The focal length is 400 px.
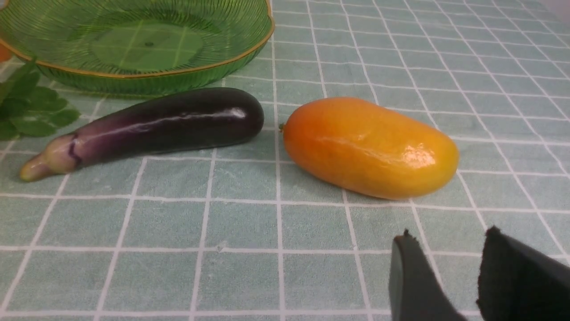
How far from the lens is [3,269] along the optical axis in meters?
0.225

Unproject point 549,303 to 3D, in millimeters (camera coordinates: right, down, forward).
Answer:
(55, 29, 87)

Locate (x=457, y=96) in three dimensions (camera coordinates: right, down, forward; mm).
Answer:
(165, -72, 408)

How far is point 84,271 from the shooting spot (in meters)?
0.229

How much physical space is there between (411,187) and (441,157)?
0.028 meters

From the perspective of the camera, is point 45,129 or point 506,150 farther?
point 506,150

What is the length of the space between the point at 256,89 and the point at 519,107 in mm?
262

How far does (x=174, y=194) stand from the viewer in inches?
10.86

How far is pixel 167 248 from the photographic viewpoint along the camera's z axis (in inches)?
9.63

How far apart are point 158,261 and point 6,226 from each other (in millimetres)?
97

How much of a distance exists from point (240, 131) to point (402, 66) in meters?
0.227

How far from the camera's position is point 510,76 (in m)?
0.450

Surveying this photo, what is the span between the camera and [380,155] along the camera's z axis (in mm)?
259

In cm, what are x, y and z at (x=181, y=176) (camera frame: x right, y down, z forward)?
(-8.0, 0.6, 28.8)

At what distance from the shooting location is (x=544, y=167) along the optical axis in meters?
0.341

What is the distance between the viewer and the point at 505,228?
28.6 cm

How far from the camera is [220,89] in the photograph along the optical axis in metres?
0.310

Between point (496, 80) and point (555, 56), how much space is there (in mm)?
123

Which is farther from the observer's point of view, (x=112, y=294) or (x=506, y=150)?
(x=506, y=150)

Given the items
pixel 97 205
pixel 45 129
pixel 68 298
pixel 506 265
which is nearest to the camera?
pixel 506 265

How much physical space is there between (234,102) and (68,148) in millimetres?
114

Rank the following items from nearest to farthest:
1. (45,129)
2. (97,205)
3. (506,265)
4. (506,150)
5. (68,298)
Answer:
(506,265) < (68,298) < (97,205) < (45,129) < (506,150)

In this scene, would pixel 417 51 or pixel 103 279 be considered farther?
pixel 417 51
